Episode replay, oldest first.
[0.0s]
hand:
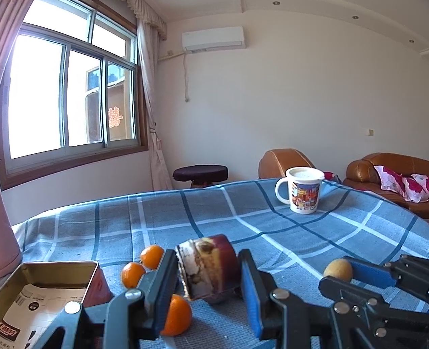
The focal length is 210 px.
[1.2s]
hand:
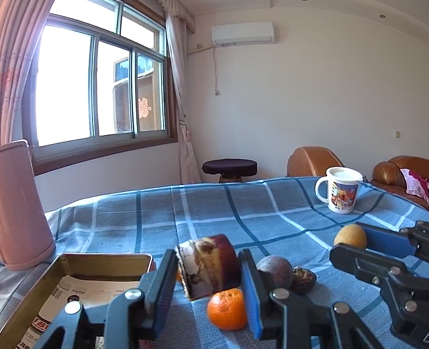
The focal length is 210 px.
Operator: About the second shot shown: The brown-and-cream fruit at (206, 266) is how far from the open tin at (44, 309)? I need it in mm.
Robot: Around 241 mm, point to point.
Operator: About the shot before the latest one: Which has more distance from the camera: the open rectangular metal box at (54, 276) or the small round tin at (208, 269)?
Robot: The open rectangular metal box is more distant.
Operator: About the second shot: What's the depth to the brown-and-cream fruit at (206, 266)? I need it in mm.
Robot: Roughly 97 mm.
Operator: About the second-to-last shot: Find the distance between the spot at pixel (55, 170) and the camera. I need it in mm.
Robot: Roughly 1063 mm.
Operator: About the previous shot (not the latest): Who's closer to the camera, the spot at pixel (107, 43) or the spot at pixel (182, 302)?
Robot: It looks like the spot at pixel (182, 302) is nearer.
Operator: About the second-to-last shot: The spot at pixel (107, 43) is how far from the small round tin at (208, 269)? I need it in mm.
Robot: Somewhere around 2488 mm.
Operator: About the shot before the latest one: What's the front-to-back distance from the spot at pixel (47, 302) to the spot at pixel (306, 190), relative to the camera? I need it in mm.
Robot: 280 mm.
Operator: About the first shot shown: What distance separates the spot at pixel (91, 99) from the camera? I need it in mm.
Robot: About 1546 mm from the camera.
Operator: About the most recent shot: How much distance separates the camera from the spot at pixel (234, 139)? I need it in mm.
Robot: Roughly 2595 mm from the viewpoint.
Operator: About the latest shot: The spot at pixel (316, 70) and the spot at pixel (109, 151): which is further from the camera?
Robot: The spot at pixel (316, 70) is more distant.
